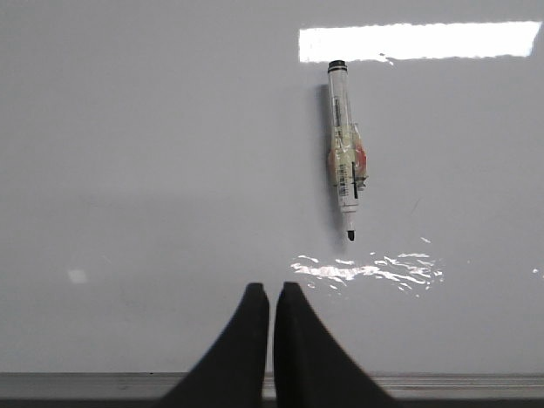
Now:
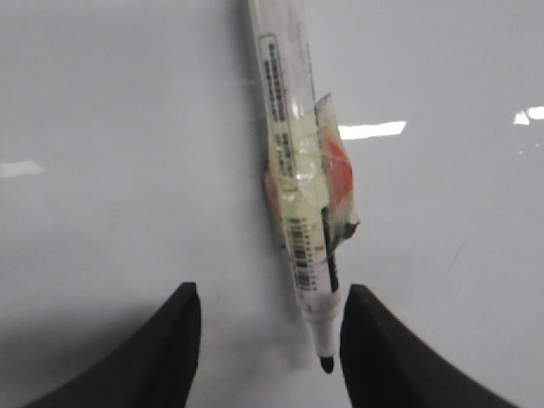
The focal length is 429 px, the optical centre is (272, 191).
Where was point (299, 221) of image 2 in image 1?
[342, 165]
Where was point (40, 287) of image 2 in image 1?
[226, 197]
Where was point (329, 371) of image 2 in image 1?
[352, 239]
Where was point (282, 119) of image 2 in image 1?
[338, 126]
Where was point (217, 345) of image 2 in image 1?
[299, 235]
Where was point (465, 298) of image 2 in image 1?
[420, 226]
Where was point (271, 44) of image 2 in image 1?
[336, 99]
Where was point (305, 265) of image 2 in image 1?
[344, 184]
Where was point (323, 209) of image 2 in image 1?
[352, 162]
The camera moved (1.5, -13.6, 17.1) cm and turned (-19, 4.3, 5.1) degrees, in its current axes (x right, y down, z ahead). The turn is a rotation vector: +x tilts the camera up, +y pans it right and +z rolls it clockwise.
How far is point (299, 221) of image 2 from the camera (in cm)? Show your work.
Same point in image 1: (342, 165)
Lens distortion: small
Corrected for the turn = (342, 165) rotated by (19, -4.3, -5.1) degrees = (304, 9)
Shift in y = 9 − 221 = -212 px
Pixels from centre = 9 − 191 = -182 px
Depth = (focal length × move down − pixels from centre × move ahead) ÷ shift = (429 × (-13.6) − (-182) × 17.1) ÷ (-212) = (-5834.4 − (-3112.2)) ÷ (-212) = -2722.2 ÷ (-212) = 12.8 cm
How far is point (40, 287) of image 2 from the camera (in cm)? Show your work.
Same point in image 1: (226, 197)
Lens distortion: small
Corrected for the turn = (226, 197) rotated by (19, -4.3, -5.1) degrees = (184, 55)
Shift in y = 55 − 287 = -232 px
Pixels from centre = 55 − 191 = -136 px
Depth = (focal length × move down − pixels from centre × move ahead) ÷ shift = (429 × (-13.6) − (-136) × 17.1) ÷ (-232) = (-5834.4 − (-2325.6)) ÷ (-232) = -3508.8 ÷ (-232) = 15.1 cm
